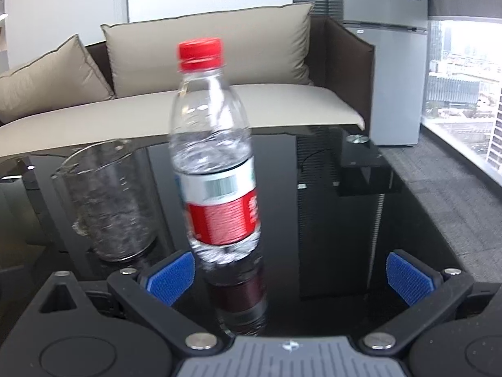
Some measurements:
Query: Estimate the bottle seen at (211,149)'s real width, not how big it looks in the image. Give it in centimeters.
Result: 6.7 cm
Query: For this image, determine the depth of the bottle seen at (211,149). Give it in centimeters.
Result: 22.9 cm, roughly.
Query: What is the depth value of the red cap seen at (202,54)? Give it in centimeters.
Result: The depth is 21.2 cm.
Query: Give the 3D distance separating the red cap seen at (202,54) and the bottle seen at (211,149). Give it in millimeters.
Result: Around 76 mm, point to point.
